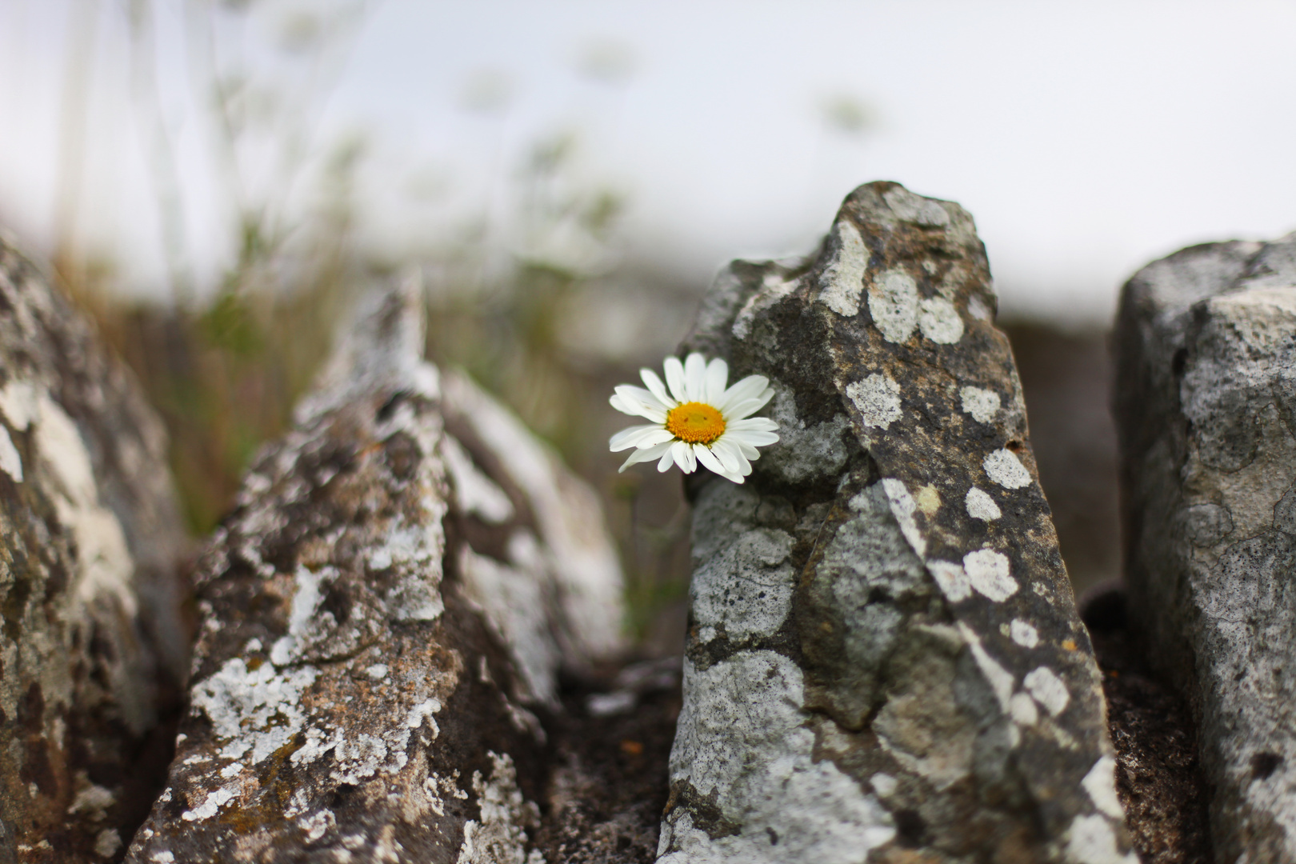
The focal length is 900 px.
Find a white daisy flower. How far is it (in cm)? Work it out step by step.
Position in the image: (696, 418)
Edges: (612, 406), (778, 425)
Apparent size = sqrt((778 - 612)^2 + (425 - 406)^2) = 167 px
Real size ≈ 4.1 cm
Distance from the camera = focal length * real size / apparent size = 900 * 4.1 / 167 = 22.1 cm
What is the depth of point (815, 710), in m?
0.196
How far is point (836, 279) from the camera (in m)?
0.222
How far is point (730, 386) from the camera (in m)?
0.232
